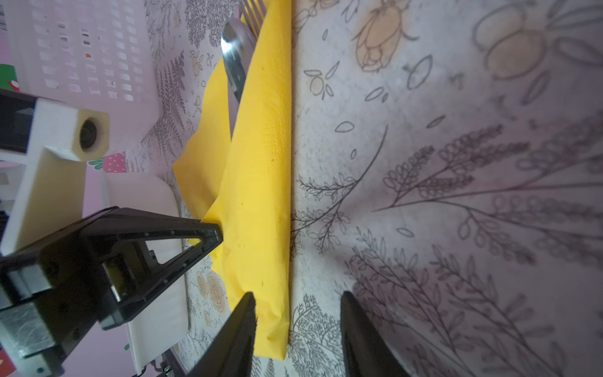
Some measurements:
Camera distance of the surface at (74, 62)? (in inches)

It's 7.5 in away.

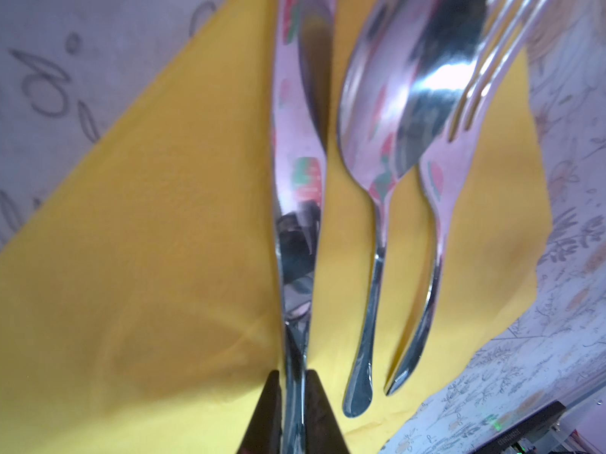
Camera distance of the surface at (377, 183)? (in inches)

It's 2.9 in away.

